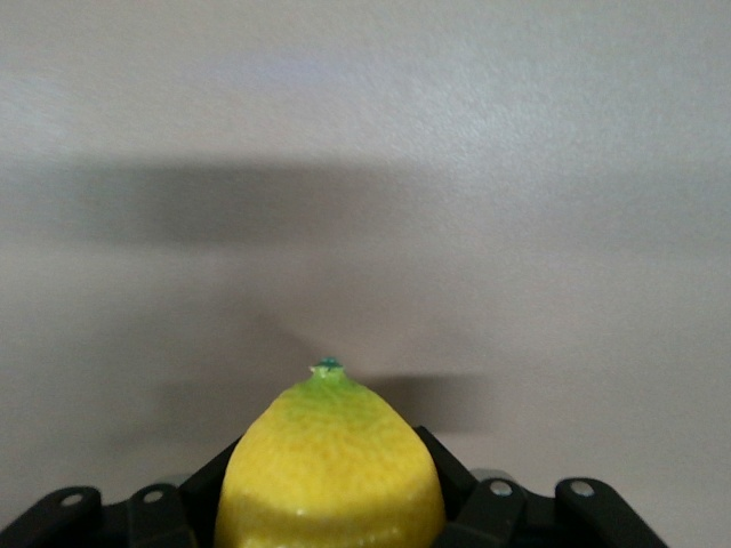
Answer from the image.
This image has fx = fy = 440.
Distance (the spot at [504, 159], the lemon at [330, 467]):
118 mm
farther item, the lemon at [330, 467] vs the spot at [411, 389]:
the spot at [411, 389]
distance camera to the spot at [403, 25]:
146 mm
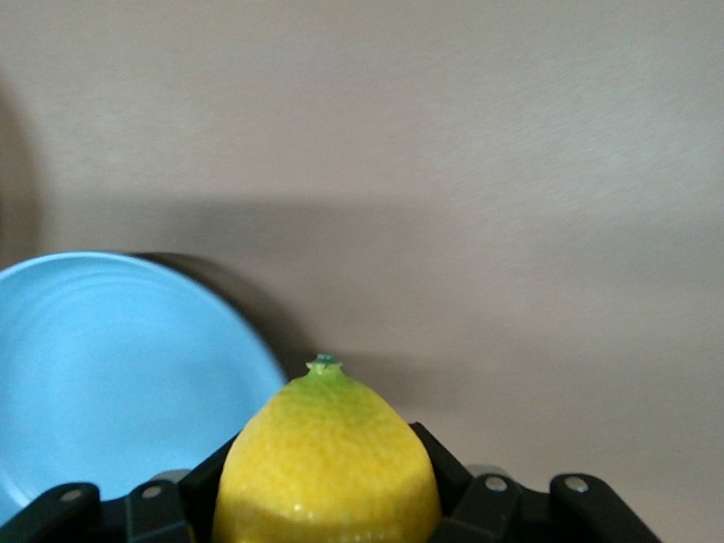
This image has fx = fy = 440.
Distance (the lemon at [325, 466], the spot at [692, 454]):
223 mm
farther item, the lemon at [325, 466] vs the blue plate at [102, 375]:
the blue plate
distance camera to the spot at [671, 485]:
226 mm
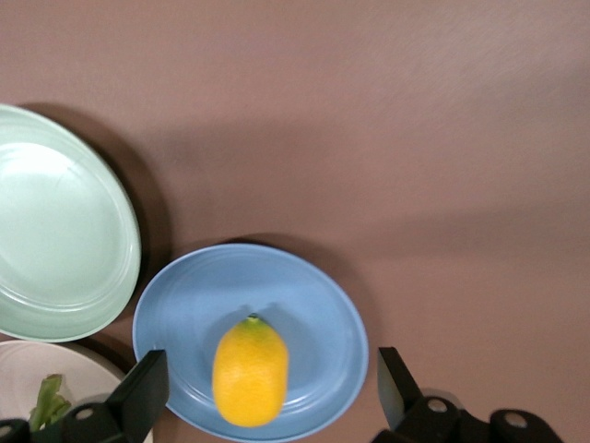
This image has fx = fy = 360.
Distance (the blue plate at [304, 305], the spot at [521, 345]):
188 mm
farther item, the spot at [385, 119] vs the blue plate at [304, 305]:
the blue plate at [304, 305]
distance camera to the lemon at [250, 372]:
261 mm
